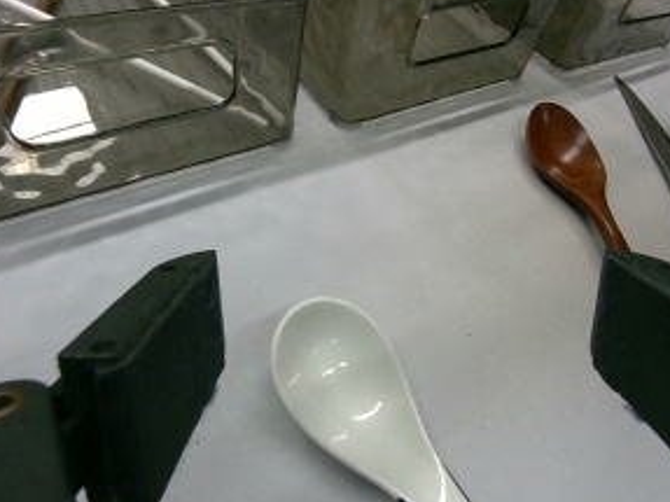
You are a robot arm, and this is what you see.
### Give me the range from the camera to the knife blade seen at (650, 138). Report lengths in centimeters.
30.3cm

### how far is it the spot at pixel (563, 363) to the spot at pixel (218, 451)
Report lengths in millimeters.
135mm

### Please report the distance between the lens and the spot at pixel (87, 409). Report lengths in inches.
2.6in

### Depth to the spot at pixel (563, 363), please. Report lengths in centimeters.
19.8cm

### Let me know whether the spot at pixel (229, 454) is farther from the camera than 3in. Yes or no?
yes

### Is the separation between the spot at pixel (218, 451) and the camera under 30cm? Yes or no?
yes

